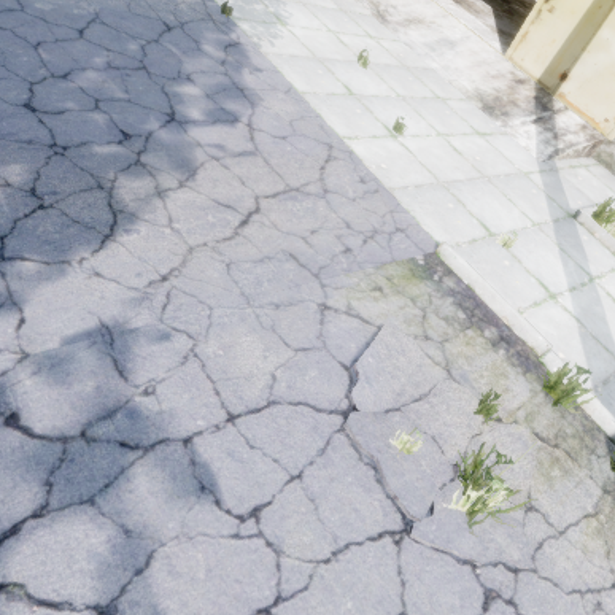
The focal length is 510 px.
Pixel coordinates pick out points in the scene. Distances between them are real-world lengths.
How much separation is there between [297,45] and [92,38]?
3.17 metres

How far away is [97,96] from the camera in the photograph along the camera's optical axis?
16.8 feet

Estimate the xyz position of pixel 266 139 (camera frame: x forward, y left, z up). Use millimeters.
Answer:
(5660, 447, 1887)

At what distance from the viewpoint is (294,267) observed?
4.44 metres

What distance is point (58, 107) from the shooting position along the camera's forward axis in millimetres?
4784

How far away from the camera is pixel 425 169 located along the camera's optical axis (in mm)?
6511

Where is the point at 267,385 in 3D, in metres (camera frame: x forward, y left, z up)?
(3.57, 0.27, -0.54)

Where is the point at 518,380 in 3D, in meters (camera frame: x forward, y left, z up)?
(4.34, -1.85, -0.63)

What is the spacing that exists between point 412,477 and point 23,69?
5102 millimetres

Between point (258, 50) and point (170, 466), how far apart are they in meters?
6.15

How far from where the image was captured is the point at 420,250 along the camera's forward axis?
5265 millimetres

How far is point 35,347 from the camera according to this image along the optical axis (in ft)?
10.5

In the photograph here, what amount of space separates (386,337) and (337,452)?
3.68ft

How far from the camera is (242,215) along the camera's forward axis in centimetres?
466

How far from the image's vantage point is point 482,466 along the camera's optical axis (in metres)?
3.36

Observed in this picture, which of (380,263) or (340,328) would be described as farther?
(380,263)

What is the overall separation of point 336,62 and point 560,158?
4.14 m

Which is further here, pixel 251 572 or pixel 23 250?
pixel 23 250

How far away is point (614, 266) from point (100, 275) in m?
6.27

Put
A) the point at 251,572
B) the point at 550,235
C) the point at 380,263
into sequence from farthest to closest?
1. the point at 550,235
2. the point at 380,263
3. the point at 251,572

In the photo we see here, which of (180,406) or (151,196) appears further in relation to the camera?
(151,196)

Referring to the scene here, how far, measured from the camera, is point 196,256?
4.14 m

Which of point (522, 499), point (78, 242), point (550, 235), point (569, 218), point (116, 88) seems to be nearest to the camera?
point (522, 499)
